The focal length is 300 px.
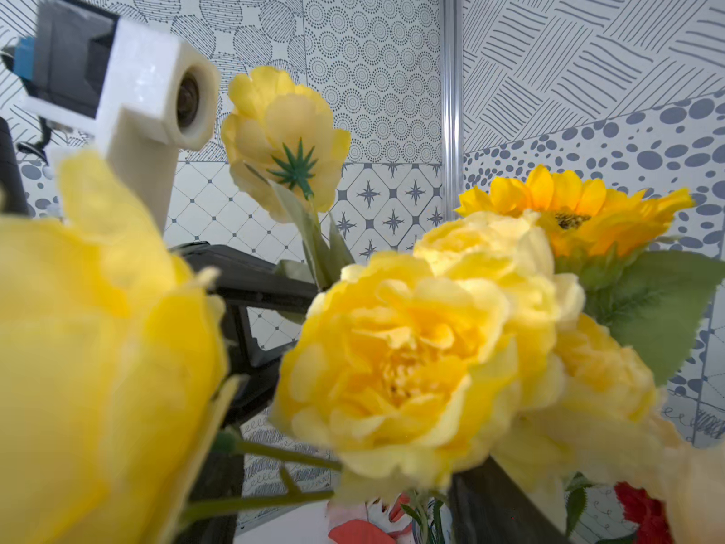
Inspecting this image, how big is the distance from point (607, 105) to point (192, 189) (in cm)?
62.0

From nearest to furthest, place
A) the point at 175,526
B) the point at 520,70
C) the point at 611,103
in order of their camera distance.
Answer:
the point at 175,526 < the point at 611,103 < the point at 520,70

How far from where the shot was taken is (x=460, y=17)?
0.629m

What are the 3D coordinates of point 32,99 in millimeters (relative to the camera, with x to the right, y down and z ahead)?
(-104, -51, 87)

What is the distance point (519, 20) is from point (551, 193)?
0.573 m

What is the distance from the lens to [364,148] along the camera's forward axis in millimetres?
594

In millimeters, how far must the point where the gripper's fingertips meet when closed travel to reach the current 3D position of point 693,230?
508

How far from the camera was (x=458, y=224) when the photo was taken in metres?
0.093

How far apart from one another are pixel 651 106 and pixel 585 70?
0.104 meters

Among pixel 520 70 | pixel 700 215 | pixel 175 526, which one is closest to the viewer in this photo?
pixel 175 526

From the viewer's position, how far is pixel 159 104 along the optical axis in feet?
0.297

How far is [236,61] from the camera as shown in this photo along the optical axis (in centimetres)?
46.7

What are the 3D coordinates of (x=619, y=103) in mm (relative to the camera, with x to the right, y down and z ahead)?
(348, -215, 437)

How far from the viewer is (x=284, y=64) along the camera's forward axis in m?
0.501

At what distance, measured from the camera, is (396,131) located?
24.48 inches

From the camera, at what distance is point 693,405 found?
415mm

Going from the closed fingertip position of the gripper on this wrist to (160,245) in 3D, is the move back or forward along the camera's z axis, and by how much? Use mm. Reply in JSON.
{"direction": "back", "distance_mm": 40}

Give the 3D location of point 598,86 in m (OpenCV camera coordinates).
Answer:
(0.334, -0.247, 0.454)

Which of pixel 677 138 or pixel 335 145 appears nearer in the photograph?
pixel 335 145

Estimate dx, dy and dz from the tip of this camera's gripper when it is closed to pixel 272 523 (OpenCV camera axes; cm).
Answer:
(-15.6, 36.8, 44.3)

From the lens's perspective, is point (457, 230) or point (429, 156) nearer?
point (457, 230)

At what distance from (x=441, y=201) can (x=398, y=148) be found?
0.153 m

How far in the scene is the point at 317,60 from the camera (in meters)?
0.526

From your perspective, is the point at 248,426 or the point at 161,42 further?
the point at 248,426

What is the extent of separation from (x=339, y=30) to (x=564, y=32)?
360mm

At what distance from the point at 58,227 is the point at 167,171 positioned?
79mm

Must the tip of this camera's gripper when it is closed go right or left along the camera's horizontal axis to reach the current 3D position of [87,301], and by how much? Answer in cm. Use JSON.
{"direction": "left", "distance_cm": 3.8}
